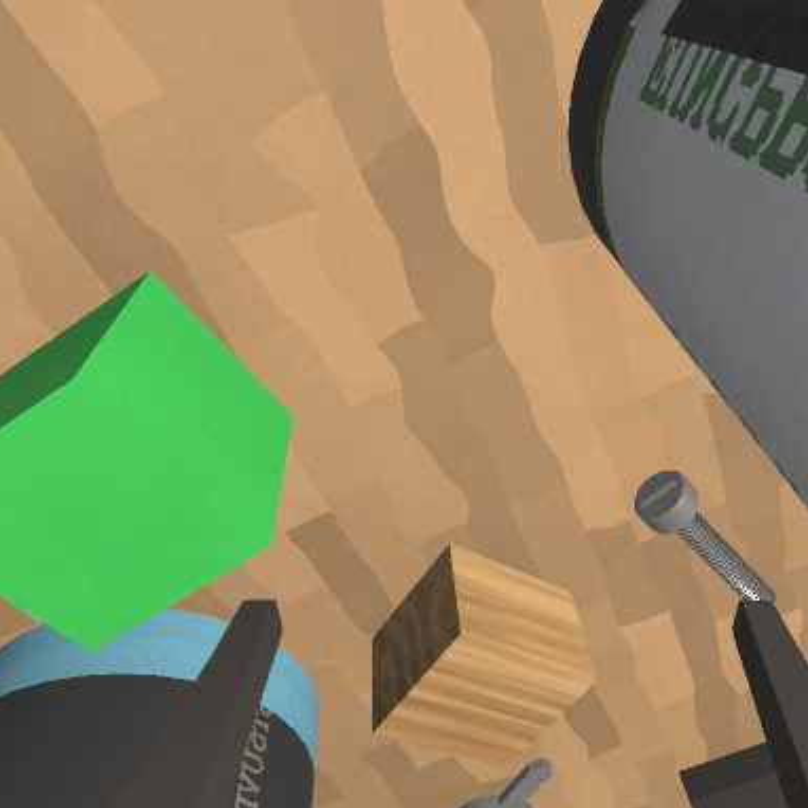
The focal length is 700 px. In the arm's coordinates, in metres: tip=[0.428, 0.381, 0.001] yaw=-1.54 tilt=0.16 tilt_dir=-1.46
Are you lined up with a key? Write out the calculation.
Key: pixel (515, 792)
Where the gripper would land: (487, 515)
Offset right in the picture ≈ 0.005 m
Offset up in the picture ≈ -0.094 m
Picture right, in the arm's axes = (cos(yaw), sin(yaw)) = (cos(-1.54), sin(-1.54)) = (0.031, -1.000)
Picture up, in the arm's axes = (-sin(yaw), cos(yaw)) = (1.000, 0.031)
Move = offset right * picture right + offset up * picture up = 0.005 * (0.031, -1.000) + (-0.094) * (1.000, 0.031) = (-0.094, -0.008) m
New position = tip + move = (0.428, 0.381) + (-0.094, -0.008) = (0.334, 0.373) m
Length of the move = sqrt((-0.094)^2 + (-0.008)^2) = 0.094 m
Lined up (within 0.02 m)? 0.094 >= 0.02, so no
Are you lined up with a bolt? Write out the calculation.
Bolt: pixel (675, 510)
Where the gripper would land: (487, 515)
Offset right in the picture ≈ 0.032 m
Offset up in the picture ≈ 0.007 m
Picture right, in the arm's axes = (cos(yaw), sin(yaw)) = (cos(-1.54), sin(-1.54)) = (0.031, -1.000)
Picture up, in the arm's axes = (-sin(yaw), cos(yaw)) = (1.000, 0.031)
Move = offset right * picture right + offset up * picture up = 0.032 * (0.031, -1.000) + 0.007 * (1.000, 0.031) = (0.008, -0.032) m
New position = tip + move = (0.428, 0.381) + (0.008, -0.032) = (0.436, 0.349) m
Length of the move = sqrt(0.008^2 + (-0.032)^2) = 0.033 m
Lined up (within 0.02 m)? 0.033 >= 0.02, so no
